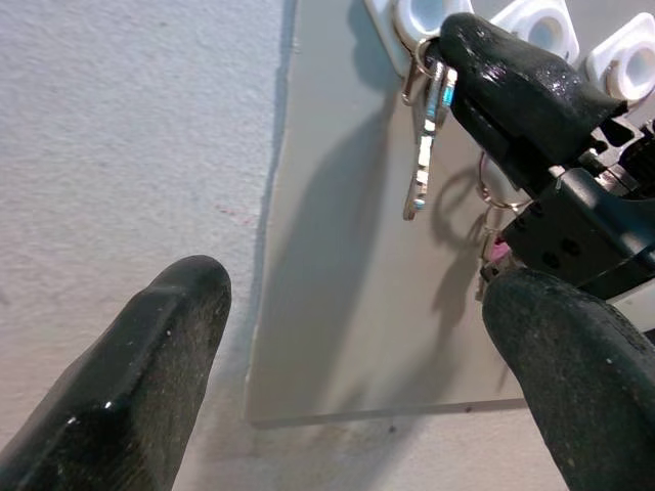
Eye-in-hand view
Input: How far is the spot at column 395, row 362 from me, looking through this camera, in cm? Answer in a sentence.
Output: Along the camera's viewing axis, the spot at column 395, row 362 is 23.3 centimeters out.
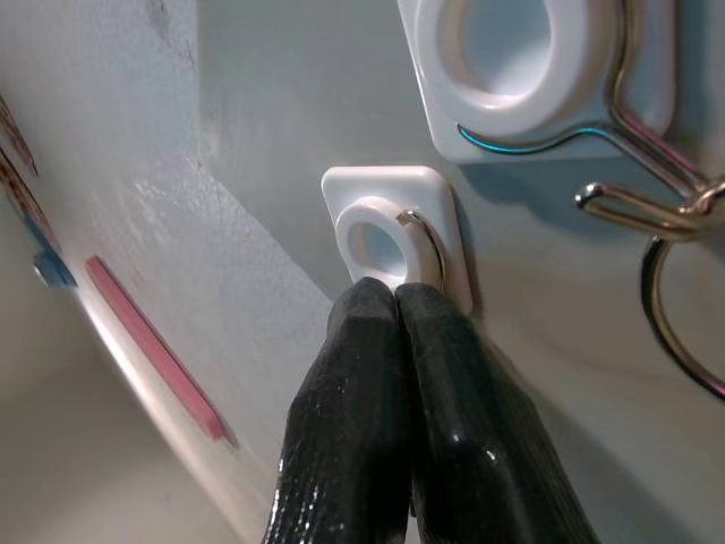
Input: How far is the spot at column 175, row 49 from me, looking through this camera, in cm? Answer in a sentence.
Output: Along the camera's viewing axis, the spot at column 175, row 49 is 18.5 centimeters out.
